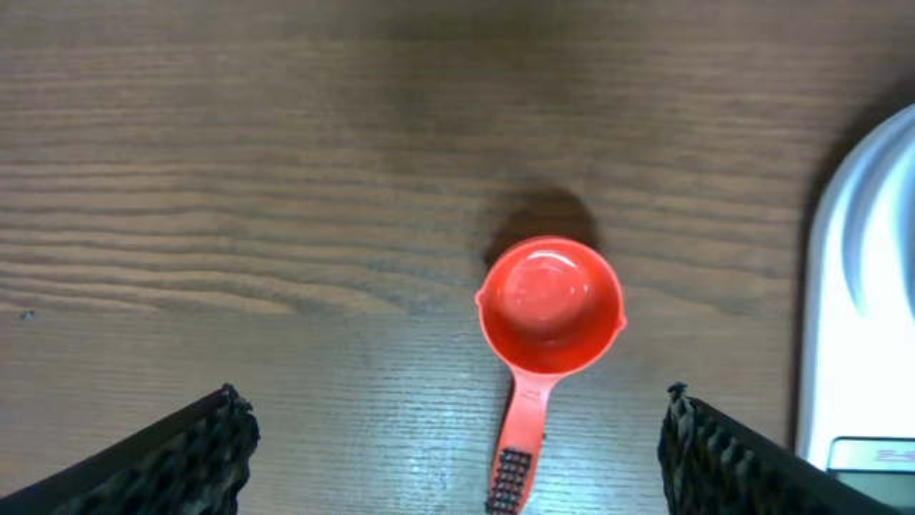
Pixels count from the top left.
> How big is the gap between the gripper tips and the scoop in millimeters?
The scoop is 143 mm away.
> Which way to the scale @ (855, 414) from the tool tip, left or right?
Should be right.
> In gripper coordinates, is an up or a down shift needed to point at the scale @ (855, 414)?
The gripper should go down.
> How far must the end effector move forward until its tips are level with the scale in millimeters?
It's 89 mm.
